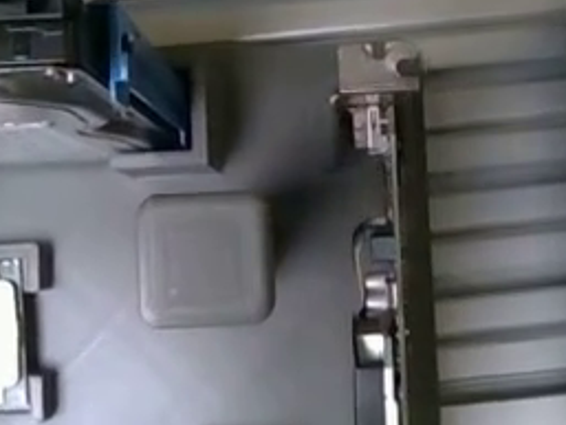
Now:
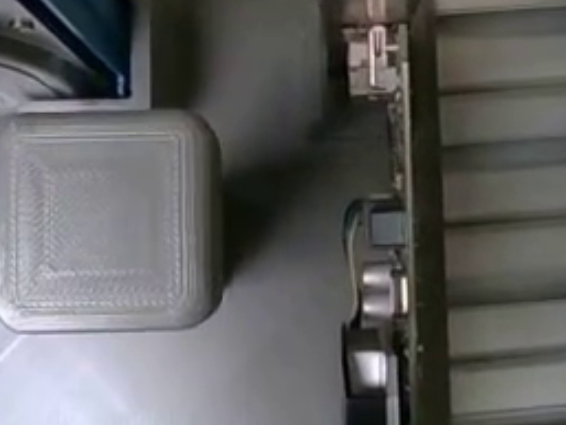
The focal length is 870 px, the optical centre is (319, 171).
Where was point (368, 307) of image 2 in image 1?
[371, 303]
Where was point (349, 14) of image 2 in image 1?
[352, 104]
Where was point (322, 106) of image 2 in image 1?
[335, 145]
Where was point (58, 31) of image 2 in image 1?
[146, 113]
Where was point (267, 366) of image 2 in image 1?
[297, 346]
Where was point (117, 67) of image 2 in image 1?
[180, 125]
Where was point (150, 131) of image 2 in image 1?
[232, 208]
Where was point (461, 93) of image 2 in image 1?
[443, 132]
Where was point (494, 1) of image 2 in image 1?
[468, 58]
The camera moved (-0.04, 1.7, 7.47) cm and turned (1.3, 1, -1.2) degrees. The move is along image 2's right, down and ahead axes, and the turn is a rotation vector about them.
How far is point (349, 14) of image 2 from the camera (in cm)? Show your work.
Same point in image 1: (352, 104)
Lens distortion: small
With the camera's turn undone = (352, 104) rotated by (-1.3, -1, 1.2) degrees = (338, 124)
Shift in y = 124 - 14 = 110 px
Pixels from centre = 124 - 171 = -47 px
Depth = (focal length * move down - pixels from centre * move ahead) / shift = (870 * 1.7 - (-47) * 7.47) / 110 = (1479 - (-351.09)) / 110 = 1830.09 / 110 = 16.6 cm
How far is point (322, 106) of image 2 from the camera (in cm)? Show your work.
Same point in image 1: (335, 145)
Lens distortion: small
With the camera's turn undone = (335, 145) rotated by (-1.3, -1, 1.2) degrees = (320, 165)
Shift in y = 165 - 106 = 59 px
Pixels from centre = 165 - 171 = -6 px
Depth = (focal length * move down - pixels from centre * move ahead) / shift = (870 * 1.7 - (-6) * 7.47) / 59 = (1479 - (-44.82)) / 59 = 1523.82 / 59 = 25.8 cm
